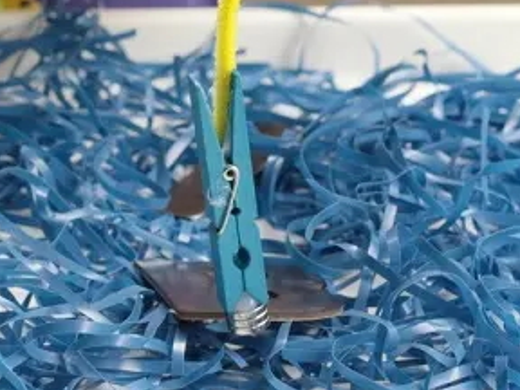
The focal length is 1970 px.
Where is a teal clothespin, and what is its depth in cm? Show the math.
Location: (232, 213)
Endpoints: (233, 73), (248, 333)
Size in pixels = √((248 − 233)² + (333 − 73)²) = 260 px
Real size ≈ 7.5 cm
Distance from the camera = focal length × real size ÷ size in pixels = 1970 × 7.5 ÷ 260 = 56.8 cm
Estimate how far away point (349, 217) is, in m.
0.618
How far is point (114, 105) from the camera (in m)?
0.698
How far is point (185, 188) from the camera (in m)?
0.646
